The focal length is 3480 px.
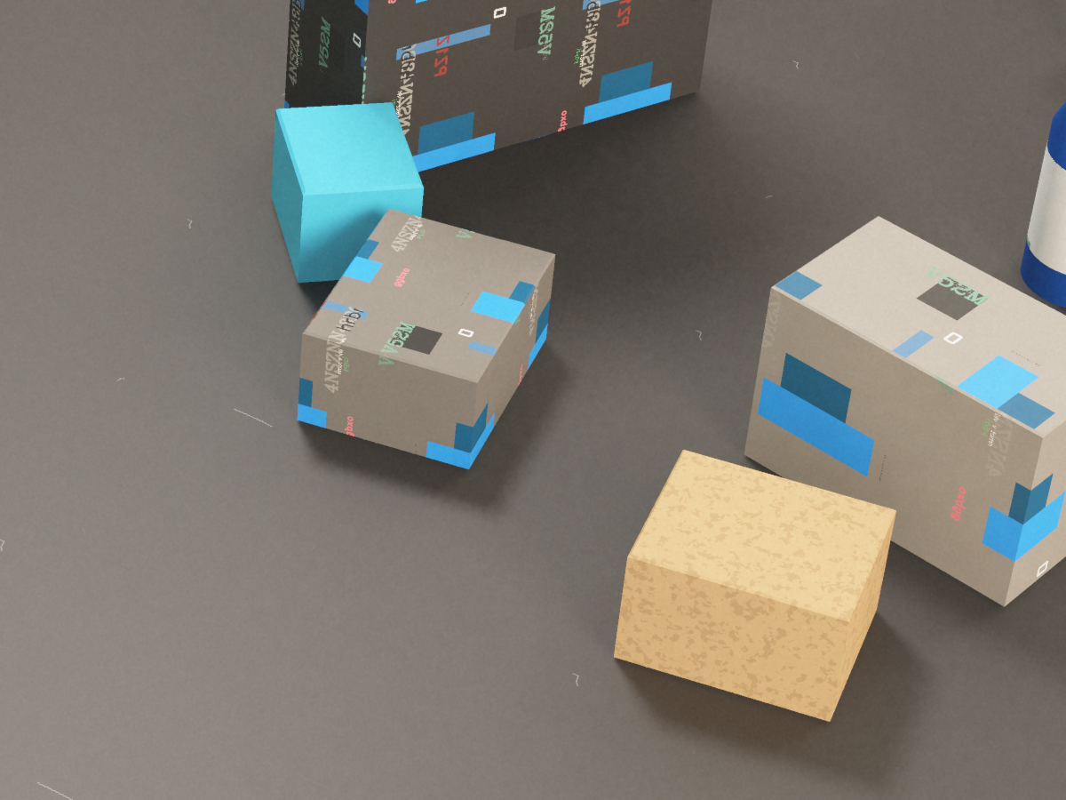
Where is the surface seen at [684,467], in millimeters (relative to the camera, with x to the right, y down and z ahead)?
(51, 23, 1170)

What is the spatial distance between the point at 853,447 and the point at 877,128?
0.834 ft

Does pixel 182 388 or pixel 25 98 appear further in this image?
pixel 25 98

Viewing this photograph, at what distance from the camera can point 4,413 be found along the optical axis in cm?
123.3

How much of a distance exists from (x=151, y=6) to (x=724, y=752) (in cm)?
48.3

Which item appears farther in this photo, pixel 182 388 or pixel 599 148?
pixel 599 148

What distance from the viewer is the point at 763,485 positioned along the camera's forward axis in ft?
3.825

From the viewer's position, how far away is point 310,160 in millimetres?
1300

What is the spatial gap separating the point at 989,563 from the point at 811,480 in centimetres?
7.6

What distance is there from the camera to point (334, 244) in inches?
51.21

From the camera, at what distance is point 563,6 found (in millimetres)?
1367

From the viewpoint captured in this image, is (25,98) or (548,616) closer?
(548,616)

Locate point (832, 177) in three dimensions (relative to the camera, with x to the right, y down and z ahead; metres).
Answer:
(0.121, -0.090, 1.398)

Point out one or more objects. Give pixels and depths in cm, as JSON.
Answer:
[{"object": "block", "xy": [338, 182], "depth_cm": 129.0}]

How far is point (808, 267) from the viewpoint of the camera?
3.987 ft

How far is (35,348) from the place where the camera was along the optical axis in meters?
1.264

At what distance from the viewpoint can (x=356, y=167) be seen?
1.299 metres

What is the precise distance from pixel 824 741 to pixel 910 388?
0.128 m
